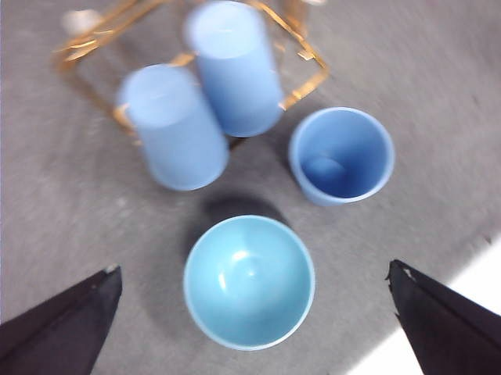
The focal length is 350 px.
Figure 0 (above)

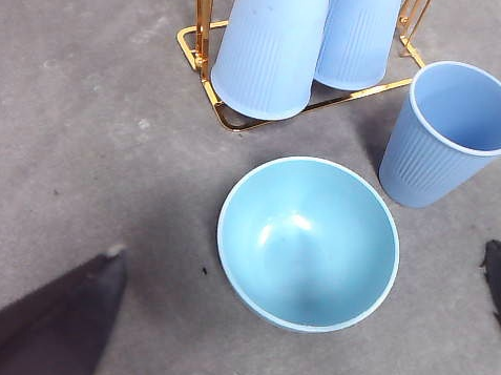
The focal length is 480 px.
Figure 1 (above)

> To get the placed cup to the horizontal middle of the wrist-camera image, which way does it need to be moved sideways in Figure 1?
Left.
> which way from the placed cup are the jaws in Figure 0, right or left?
Left.
